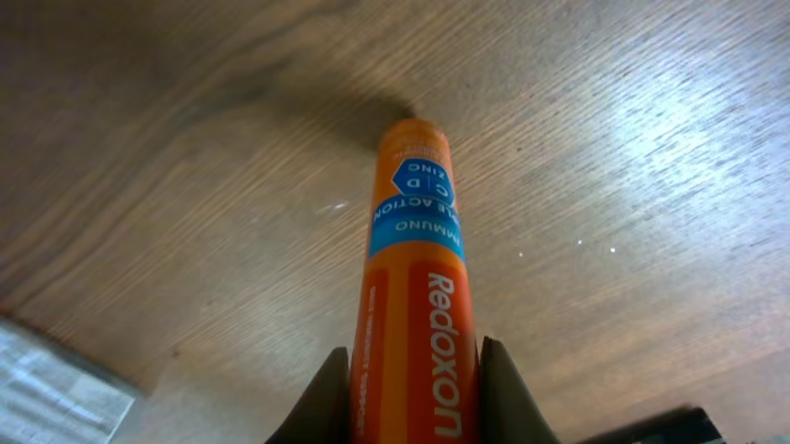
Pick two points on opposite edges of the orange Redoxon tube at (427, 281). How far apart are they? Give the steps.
True size: about 2.4 cm
Edges: (363, 281), (467, 281)
Size in pixels = 467 - 363 = 104 px
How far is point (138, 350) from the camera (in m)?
0.250
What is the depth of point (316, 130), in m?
0.170
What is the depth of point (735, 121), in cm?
16.1
